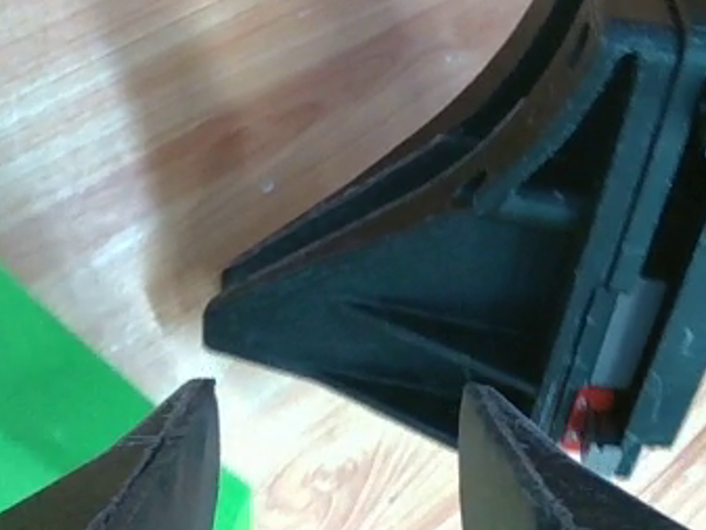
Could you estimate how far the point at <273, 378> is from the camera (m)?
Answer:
About 0.244 meters from the camera.
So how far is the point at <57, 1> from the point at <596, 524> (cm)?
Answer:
Around 16.2 centimeters, point to point.
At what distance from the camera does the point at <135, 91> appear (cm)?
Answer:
Estimated at 20.9 centimeters.
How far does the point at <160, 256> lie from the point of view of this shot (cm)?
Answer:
Estimated at 21.9 centimeters.
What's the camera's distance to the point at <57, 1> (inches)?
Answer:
7.7 inches or so.
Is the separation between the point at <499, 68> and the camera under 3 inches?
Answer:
no
